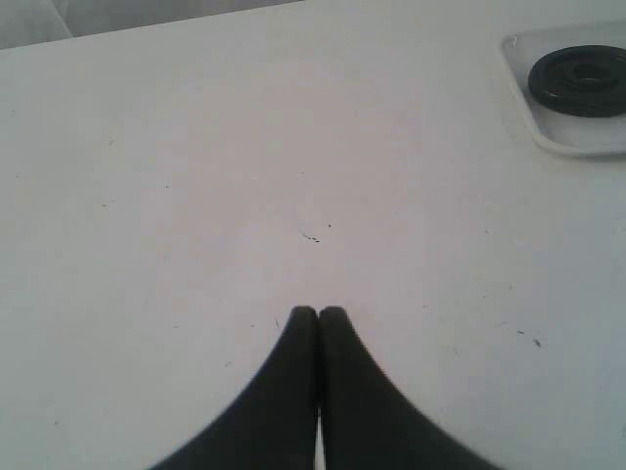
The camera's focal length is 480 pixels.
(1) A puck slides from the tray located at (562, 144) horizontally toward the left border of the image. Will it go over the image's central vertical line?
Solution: yes
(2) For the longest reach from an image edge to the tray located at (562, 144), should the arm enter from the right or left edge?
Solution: left
